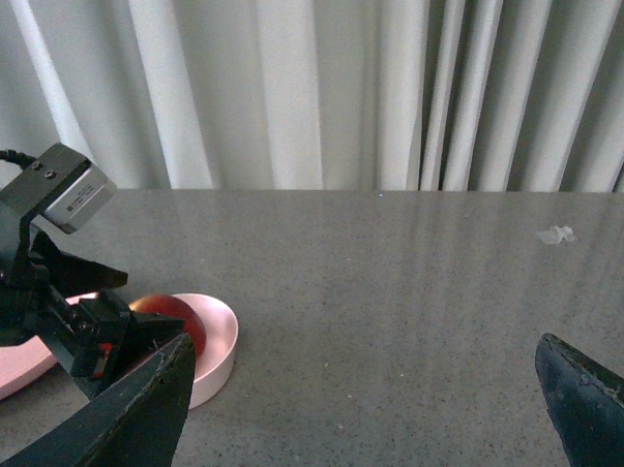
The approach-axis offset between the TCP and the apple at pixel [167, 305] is 22.1 cm.
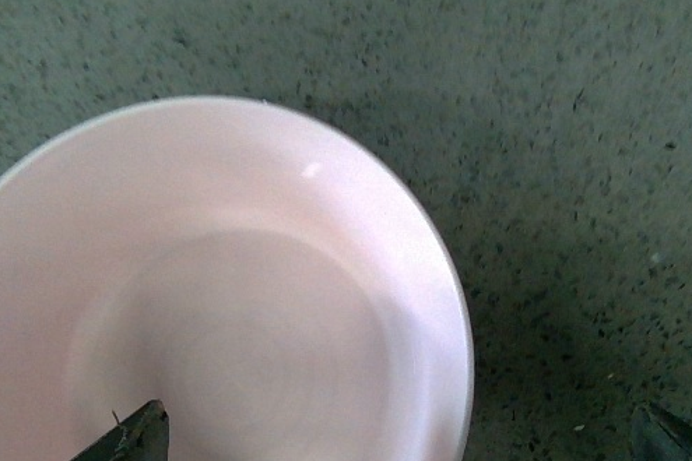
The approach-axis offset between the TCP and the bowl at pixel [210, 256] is 5.4 cm.
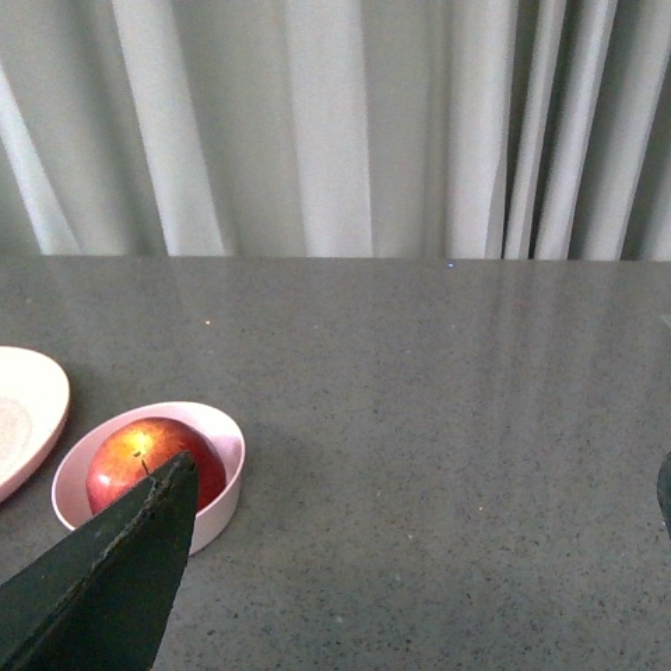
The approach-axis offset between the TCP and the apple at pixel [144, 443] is 17.6 cm.
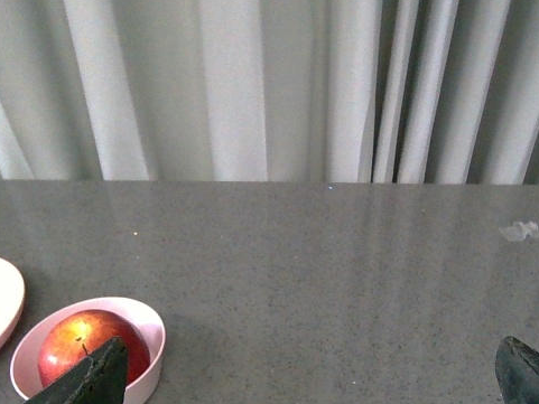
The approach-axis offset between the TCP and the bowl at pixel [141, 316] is 25.2 cm.
